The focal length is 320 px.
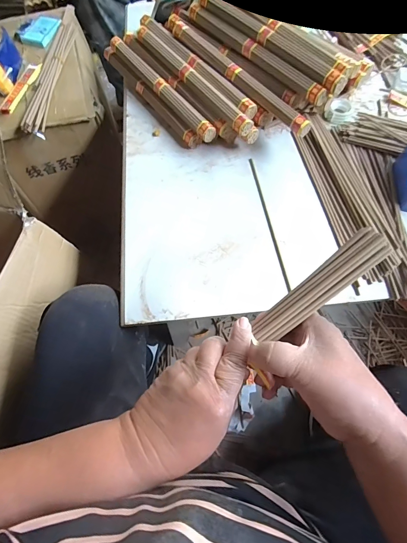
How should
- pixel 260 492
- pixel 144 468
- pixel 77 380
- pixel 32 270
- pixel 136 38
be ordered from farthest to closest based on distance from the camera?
pixel 136 38 > pixel 32 270 > pixel 77 380 > pixel 260 492 > pixel 144 468

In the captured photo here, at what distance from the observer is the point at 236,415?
76.2cm

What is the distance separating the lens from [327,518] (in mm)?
354

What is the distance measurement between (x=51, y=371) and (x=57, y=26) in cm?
82.1

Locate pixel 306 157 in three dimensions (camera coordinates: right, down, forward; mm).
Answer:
(171, -189, 530)

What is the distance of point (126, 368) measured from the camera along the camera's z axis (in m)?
0.421

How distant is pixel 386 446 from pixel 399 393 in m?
0.202

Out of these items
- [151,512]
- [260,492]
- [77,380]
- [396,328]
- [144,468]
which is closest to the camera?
[151,512]

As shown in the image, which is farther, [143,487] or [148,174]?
[148,174]

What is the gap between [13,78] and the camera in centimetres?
68.0

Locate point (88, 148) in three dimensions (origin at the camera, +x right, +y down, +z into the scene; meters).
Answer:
(-0.263, -0.279, 0.728)

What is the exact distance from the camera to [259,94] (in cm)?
52.0

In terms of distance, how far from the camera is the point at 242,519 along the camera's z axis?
0.200m

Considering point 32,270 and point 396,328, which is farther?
point 396,328

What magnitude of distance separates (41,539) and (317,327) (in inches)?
8.87

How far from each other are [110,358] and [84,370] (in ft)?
0.109

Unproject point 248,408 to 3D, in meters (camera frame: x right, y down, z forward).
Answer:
(0.107, 0.327, 0.767)

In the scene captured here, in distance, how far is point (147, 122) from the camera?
0.587 meters

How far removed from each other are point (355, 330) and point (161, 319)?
625mm

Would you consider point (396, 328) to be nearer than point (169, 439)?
No

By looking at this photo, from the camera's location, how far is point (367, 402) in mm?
210

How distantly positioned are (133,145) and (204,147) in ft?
0.406

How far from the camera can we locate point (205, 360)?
25.3cm
